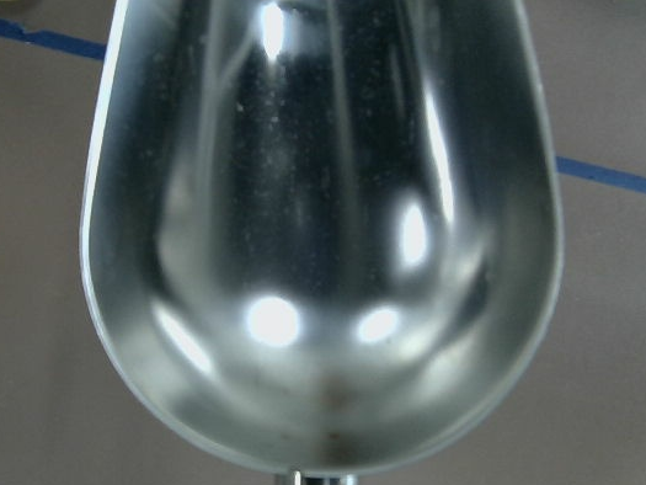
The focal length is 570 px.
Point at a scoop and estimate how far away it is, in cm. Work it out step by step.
Position in the image: (323, 225)
Edge pixels: (86, 294), (555, 294)
Size in pixels = 555 − 86 = 469 px
Real size ≈ 10.5 cm
Distance from the camera = focal length × real size / size in pixels = 570 × 10.5 / 469 = 12.8 cm
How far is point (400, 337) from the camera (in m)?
0.12
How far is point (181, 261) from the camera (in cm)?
12.4
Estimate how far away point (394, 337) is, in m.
0.12
